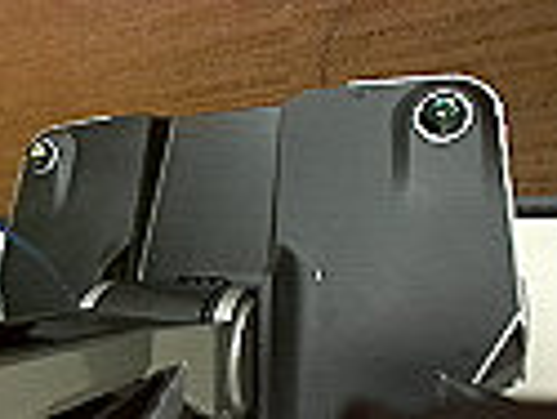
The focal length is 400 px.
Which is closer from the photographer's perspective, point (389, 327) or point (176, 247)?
point (389, 327)

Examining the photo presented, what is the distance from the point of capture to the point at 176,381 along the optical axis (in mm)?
119

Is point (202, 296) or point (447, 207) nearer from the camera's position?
point (202, 296)

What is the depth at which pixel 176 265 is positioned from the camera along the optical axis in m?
0.498

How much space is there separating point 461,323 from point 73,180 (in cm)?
51.0

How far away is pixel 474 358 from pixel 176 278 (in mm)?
327

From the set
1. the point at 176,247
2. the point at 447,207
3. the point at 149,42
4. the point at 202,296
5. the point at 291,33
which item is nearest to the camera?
the point at 202,296

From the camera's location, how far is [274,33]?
82.5cm

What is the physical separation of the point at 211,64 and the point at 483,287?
712 millimetres

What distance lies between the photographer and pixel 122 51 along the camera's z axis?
3.187 feet

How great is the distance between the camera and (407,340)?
39.0cm

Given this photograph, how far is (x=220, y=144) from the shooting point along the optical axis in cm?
54.3

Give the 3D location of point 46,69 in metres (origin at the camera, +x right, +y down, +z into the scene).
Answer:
(-0.622, -0.378, 1.035)

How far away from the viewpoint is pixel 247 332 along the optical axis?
1.167 ft

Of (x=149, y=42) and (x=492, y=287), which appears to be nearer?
(x=492, y=287)

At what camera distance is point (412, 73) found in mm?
735

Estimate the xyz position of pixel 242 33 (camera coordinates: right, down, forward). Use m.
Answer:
(-0.077, -0.376, 0.854)

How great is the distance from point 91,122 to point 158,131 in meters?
0.110

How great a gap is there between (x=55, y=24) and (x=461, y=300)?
116.8cm

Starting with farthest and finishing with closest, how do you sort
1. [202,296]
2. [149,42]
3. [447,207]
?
[149,42]
[447,207]
[202,296]

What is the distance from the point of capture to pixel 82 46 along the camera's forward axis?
1022 millimetres

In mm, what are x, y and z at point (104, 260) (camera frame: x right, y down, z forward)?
(-221, 66, 497)

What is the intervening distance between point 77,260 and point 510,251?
0.493 metres
